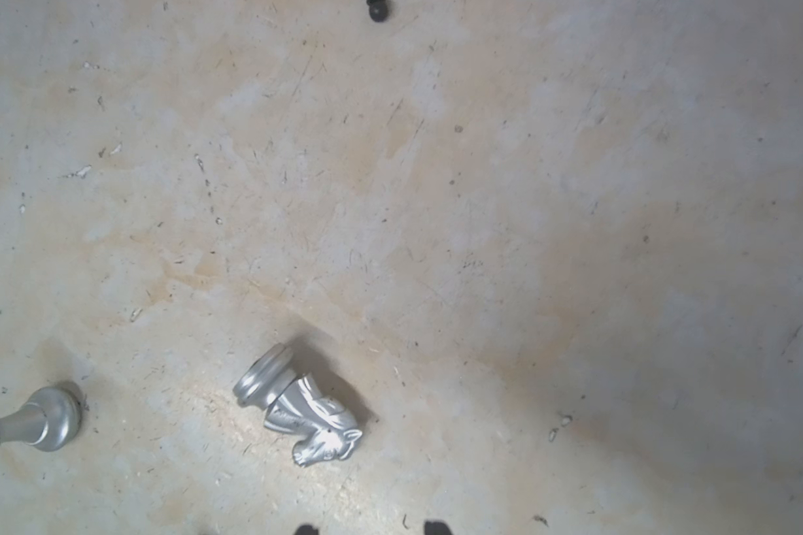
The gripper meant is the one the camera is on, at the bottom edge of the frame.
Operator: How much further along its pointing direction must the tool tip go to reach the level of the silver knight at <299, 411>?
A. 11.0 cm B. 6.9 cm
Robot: B.
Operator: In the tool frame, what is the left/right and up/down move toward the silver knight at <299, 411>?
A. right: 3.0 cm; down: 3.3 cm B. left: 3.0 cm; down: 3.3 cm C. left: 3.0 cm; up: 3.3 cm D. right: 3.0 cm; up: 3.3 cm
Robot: B.
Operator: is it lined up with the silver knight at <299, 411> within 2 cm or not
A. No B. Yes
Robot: A.
